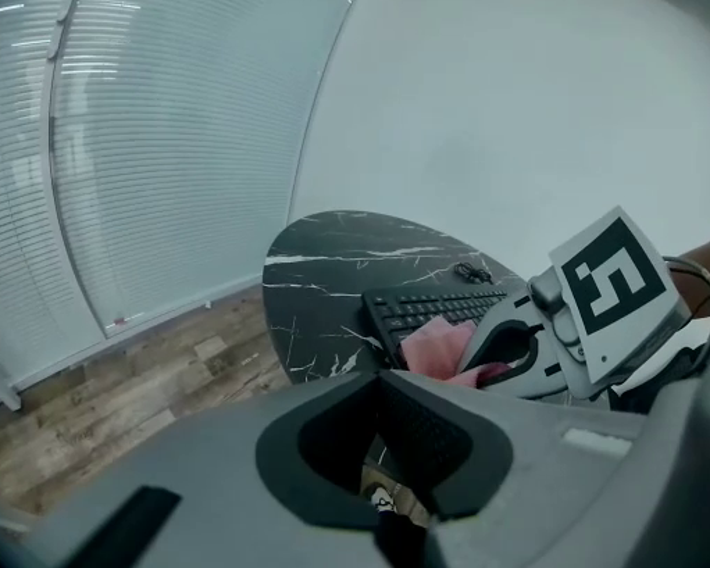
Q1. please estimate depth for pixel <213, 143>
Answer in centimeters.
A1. 67 cm

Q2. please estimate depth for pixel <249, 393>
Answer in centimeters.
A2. 83 cm

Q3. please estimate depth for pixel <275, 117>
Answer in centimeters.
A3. 80 cm

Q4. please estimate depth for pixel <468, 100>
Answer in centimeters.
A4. 64 cm

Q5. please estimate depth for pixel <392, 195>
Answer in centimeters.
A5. 95 cm

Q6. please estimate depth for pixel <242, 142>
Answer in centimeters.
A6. 76 cm

